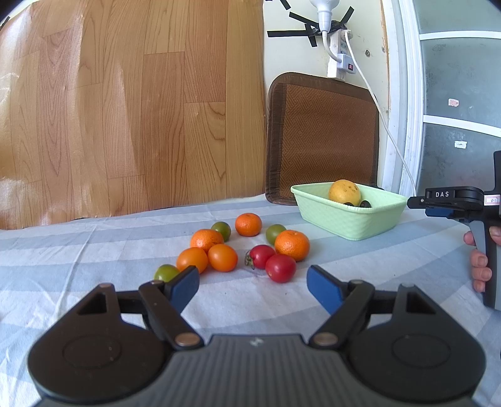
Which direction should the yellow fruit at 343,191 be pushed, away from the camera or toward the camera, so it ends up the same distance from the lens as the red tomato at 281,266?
Toward the camera.
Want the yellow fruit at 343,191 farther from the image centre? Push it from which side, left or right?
Left.
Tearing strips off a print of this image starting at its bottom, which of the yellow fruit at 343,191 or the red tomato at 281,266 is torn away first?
The red tomato.
